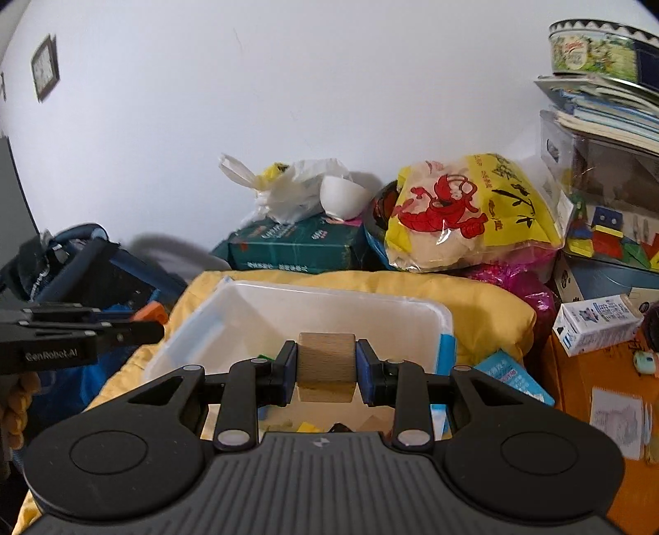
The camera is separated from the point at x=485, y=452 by 0.048 meters.
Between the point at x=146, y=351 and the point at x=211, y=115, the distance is 0.559 meters.
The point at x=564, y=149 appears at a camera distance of 0.280 meters.
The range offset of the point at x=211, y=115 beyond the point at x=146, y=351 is 0.184 meters.
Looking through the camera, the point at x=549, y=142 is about 0.360 meters away.
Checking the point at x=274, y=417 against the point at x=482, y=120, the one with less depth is the point at x=274, y=417.
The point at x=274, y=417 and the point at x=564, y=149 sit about 0.499 meters from each other.
